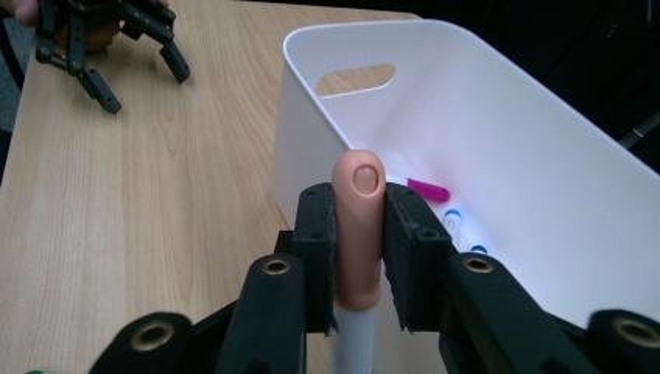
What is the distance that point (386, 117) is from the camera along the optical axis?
1.143 ft

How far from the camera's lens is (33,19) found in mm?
296

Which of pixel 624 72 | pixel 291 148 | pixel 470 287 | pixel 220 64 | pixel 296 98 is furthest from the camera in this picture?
pixel 624 72

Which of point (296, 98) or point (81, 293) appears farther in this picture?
point (81, 293)

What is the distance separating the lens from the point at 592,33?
130.4cm

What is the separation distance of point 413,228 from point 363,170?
0.03 meters

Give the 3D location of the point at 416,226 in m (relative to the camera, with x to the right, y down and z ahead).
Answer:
(0.021, 0.009, 0.079)

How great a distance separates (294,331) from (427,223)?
0.138 feet

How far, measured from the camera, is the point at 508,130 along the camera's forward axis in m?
0.28

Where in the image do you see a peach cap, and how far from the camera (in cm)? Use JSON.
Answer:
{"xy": [357, 179], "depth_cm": 9.8}

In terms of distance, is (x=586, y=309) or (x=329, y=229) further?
(x=586, y=309)

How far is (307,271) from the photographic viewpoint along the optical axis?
0.250 feet

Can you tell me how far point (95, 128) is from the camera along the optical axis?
317mm

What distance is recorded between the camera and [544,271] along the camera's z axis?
0.29 metres

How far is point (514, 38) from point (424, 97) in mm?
1406

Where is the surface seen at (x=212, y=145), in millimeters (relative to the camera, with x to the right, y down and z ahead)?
(-116, -43, 337)

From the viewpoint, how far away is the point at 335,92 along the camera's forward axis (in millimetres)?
440

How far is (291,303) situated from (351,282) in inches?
1.66
